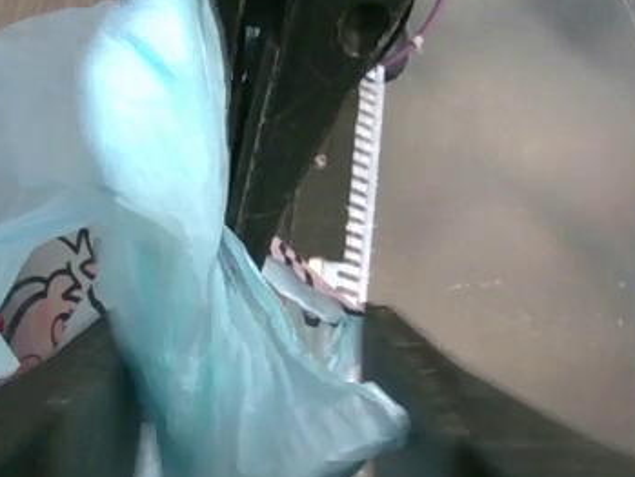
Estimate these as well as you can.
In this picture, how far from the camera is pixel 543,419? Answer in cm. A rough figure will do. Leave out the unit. 9
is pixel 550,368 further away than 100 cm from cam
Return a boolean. False
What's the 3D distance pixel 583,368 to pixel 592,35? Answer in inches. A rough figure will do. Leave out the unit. 13
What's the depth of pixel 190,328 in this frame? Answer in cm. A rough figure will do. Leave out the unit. 11
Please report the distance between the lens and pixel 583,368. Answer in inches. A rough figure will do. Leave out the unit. 26
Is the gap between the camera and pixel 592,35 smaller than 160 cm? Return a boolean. True
